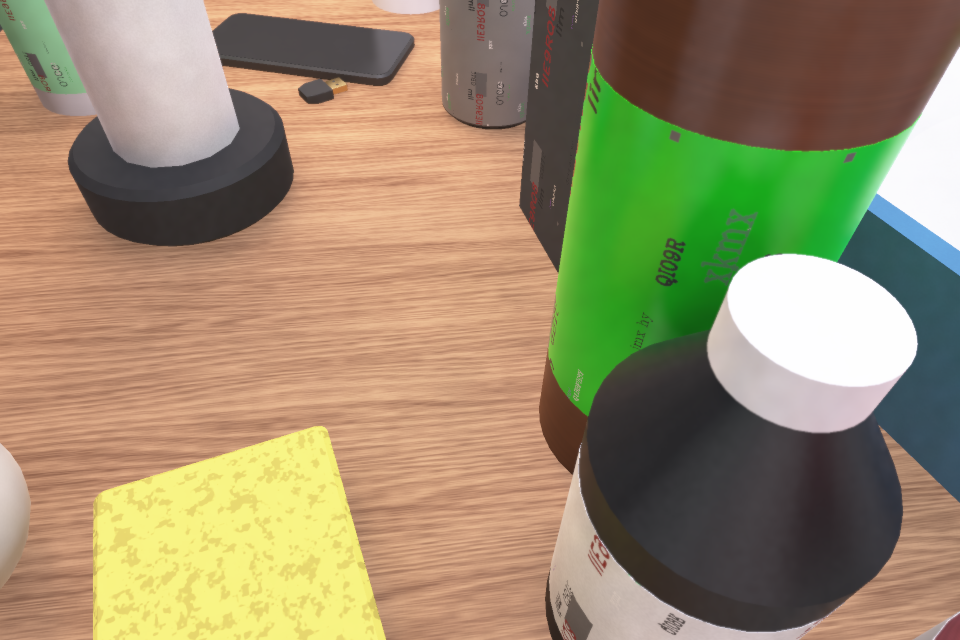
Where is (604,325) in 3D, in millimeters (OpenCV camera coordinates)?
(36, 2, 185)

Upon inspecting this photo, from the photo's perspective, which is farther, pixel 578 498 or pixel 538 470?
pixel 538 470

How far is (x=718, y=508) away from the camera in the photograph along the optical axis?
118 millimetres

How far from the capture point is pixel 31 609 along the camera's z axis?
210mm

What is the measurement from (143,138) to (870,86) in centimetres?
30.0

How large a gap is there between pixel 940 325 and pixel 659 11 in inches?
6.89

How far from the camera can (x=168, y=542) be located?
19.1 centimetres

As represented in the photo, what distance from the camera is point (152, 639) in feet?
0.568

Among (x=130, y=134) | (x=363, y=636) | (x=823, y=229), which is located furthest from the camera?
(x=130, y=134)

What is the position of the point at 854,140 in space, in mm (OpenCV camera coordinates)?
(74, -36, 128)

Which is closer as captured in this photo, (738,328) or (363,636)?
(738,328)

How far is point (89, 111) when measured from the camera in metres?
0.412

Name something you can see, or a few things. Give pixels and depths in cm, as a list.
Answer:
- bottle (738, 467): 11.5 cm
- plug (321, 90): 42.7 cm

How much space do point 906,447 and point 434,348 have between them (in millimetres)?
195

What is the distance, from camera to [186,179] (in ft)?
1.020

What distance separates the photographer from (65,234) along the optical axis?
335 millimetres

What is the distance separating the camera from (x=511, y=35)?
1.194ft

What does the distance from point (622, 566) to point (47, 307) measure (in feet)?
0.949
